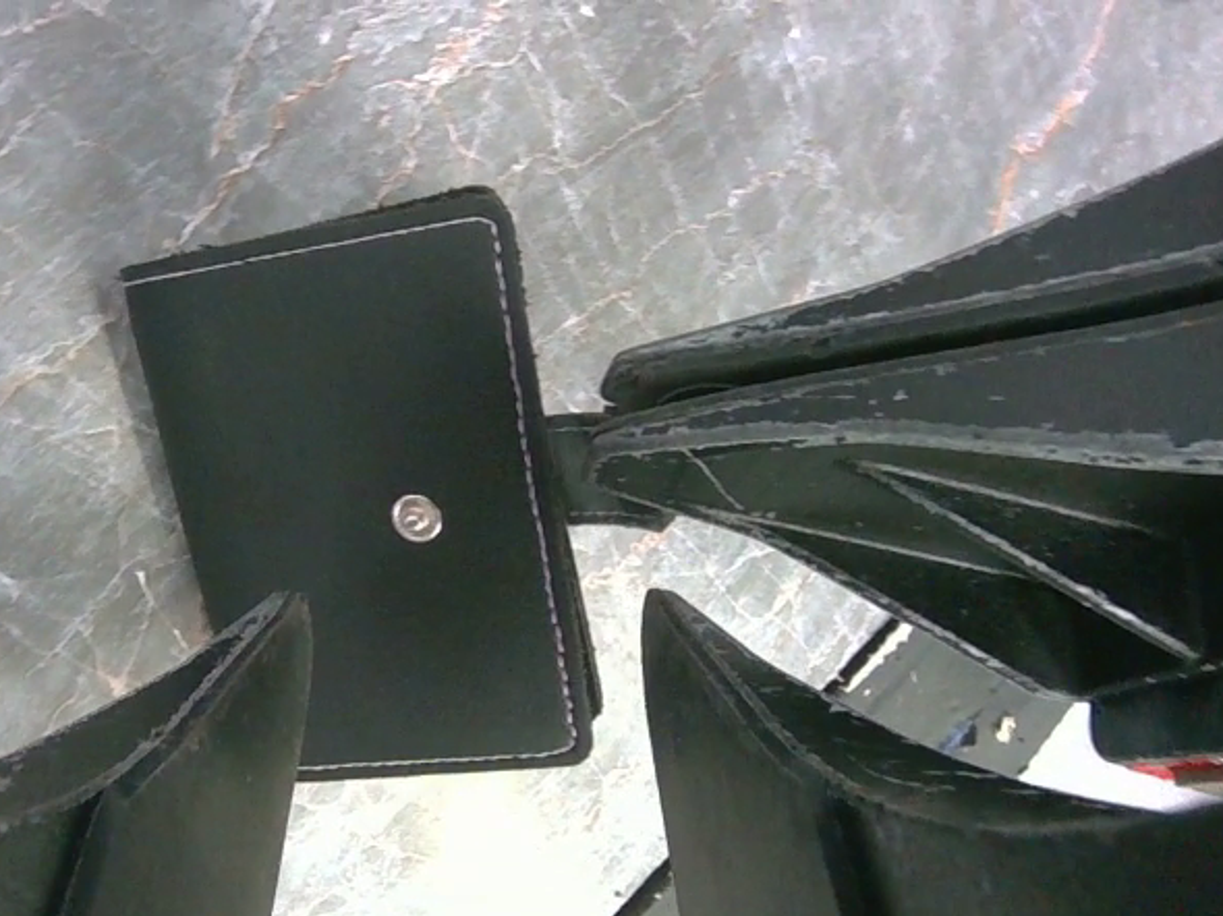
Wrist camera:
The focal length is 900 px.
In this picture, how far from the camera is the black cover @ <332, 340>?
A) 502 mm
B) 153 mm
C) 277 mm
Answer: B
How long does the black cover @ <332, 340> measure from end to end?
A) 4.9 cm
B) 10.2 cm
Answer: B
